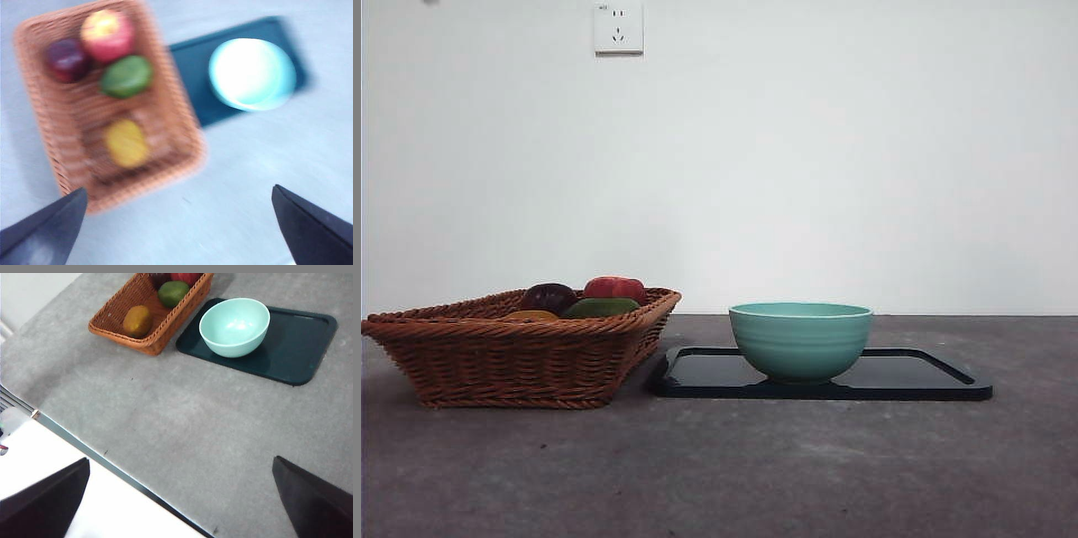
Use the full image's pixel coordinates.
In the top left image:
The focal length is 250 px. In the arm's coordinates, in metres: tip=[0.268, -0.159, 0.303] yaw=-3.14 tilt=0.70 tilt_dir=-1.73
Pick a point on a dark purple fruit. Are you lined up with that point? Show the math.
Dark purple fruit: at (68, 60)
Spot straight below the gripper: (158, 210)
Gap right in the image: about -0.136 m
Gap up in the image: about 0.201 m
Image right, in the arm's axes = (cos(yaw), sin(yaw)) = (cos(-3.14), sin(-3.14)) = (-1.000, -0.002)
Image up, in the arm's axes = (-sin(yaw), cos(yaw)) = (0.002, -1.000)
Move = gap right * image right + gap up * image up = -0.136 * (-1.000, -0.002) + 0.201 * (0.002, -1.000) = (0.136, -0.201) m
Target = tip + move = (0.268, -0.159) + (0.136, -0.201) = (0.404, -0.360) m
Length of the move = sqrt(0.136^2 + (-0.201)^2) = 0.243 m
Lined up (within 0.02 m)? 0.243 >= 0.02, so no
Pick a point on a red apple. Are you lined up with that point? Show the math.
Red apple: at (108, 34)
Spot straight below the gripper: (158, 210)
Gap right in the image: about -0.081 m
Gap up in the image: about 0.236 m
Image right, in the arm's axes = (cos(yaw), sin(yaw)) = (cos(-3.14), sin(-3.14)) = (-1.000, -0.002)
Image up, in the arm's axes = (-sin(yaw), cos(yaw)) = (0.002, -1.000)
Move = gap right * image right + gap up * image up = -0.081 * (-1.000, -0.002) + 0.236 * (0.002, -1.000) = (0.081, -0.236) m
Target = tip + move = (0.268, -0.159) + (0.081, -0.236) = (0.349, -0.395) m
Length of the move = sqrt(0.081^2 + (-0.236)^2) = 0.250 m
Lined up (within 0.02 m)? 0.250 >= 0.02, so no
